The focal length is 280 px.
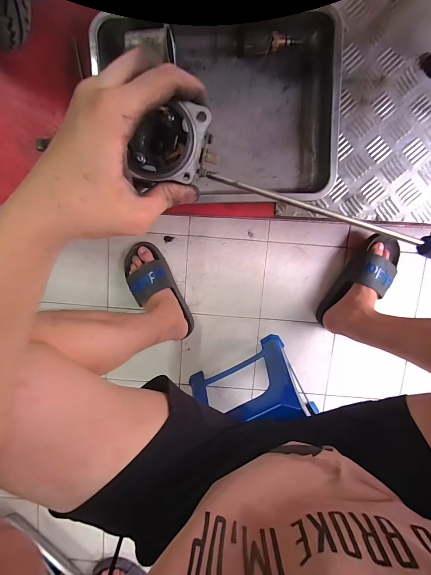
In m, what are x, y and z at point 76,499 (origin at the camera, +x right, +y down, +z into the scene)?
(-0.145, 0.221, 0.294)

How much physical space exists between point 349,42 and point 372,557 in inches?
26.72

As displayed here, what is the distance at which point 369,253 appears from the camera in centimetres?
64.5

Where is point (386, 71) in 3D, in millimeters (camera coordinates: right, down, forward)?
(292, -367, 479)

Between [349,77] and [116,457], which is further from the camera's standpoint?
[349,77]

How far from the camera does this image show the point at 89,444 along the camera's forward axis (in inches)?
11.39

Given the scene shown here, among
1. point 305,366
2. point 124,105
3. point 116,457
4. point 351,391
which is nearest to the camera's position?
point 124,105

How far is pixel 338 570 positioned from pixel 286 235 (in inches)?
24.37

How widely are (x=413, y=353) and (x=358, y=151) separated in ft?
1.22

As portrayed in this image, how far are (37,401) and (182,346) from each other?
0.50 meters

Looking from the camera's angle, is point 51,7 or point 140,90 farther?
point 51,7

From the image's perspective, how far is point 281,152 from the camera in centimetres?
49.8

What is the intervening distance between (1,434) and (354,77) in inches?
26.97

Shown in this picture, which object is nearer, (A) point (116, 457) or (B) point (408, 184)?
(A) point (116, 457)

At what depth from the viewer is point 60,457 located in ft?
0.91

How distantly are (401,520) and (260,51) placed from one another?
63.4cm

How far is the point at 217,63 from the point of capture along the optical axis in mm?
476

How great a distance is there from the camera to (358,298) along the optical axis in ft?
2.08

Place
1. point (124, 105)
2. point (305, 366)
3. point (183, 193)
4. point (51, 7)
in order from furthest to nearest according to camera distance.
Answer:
point (305, 366) > point (51, 7) > point (183, 193) > point (124, 105)

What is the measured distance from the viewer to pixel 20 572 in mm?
190

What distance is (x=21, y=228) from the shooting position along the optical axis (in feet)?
0.56

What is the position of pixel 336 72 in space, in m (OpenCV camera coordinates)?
(0.187, -0.332, 0.436)

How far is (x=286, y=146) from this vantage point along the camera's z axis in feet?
1.63
